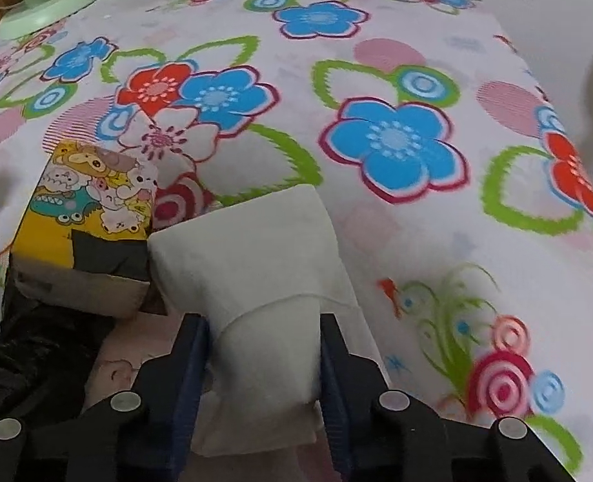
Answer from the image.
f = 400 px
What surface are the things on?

A table with a floral cover

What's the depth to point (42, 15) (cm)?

37.0 cm

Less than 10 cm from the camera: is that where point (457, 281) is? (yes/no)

no

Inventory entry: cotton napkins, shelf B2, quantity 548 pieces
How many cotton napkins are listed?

548 pieces

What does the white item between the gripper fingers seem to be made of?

It seems to be made of soft folded cloth or paper, like a napkin.

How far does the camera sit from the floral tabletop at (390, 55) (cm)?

26.3 cm

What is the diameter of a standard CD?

12 centimeters

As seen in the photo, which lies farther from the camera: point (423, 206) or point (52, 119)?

point (52, 119)

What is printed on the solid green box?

The box isn't solid green; it is mostly yellow, with cartoon animals printed on it.

